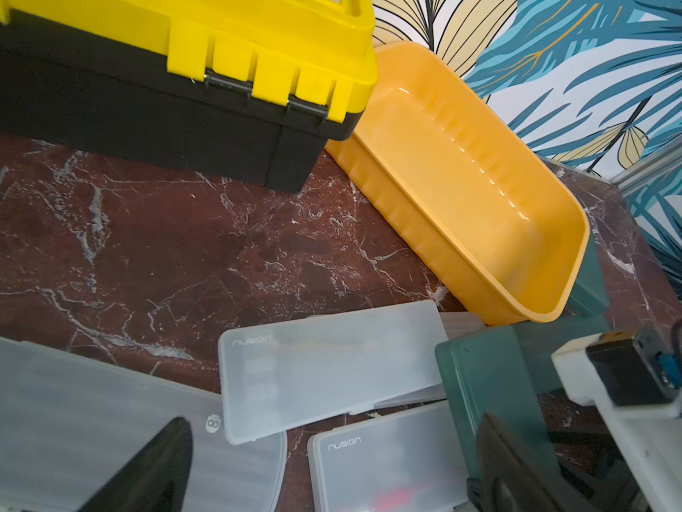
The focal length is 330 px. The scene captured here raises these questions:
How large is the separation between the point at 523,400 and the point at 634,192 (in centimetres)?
72.9

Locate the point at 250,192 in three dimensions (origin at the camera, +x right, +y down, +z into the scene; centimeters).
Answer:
(-9.4, -6.2, 34.0)

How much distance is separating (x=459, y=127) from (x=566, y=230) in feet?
0.663

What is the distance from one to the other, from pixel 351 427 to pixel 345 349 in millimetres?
56

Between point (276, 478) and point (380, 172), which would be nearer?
point (276, 478)

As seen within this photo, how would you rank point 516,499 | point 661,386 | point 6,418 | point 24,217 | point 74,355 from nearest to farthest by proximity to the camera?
point 516,499
point 661,386
point 6,418
point 74,355
point 24,217

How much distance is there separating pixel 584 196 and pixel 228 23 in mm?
694

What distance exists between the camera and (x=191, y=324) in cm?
26.6

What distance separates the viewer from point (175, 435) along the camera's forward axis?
0.285 feet

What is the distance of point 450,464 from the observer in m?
0.289

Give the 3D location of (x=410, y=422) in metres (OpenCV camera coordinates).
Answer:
(0.058, 0.131, 0.288)

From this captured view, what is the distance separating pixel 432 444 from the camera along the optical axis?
0.289 meters

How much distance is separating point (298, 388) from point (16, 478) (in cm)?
16.3

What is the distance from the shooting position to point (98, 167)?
286 mm

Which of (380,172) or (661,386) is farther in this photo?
(380,172)

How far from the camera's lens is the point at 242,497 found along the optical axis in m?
0.222

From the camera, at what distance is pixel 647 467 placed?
0.587 feet

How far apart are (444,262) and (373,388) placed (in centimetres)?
15.6

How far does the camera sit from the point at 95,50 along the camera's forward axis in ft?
0.625

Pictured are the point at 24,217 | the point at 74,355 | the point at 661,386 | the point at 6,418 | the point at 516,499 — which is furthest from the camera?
the point at 24,217

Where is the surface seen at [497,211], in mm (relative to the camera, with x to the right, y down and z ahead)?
(231, -62, 492)

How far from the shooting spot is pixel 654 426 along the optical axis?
0.594ft

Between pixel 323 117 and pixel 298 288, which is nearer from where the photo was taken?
pixel 323 117
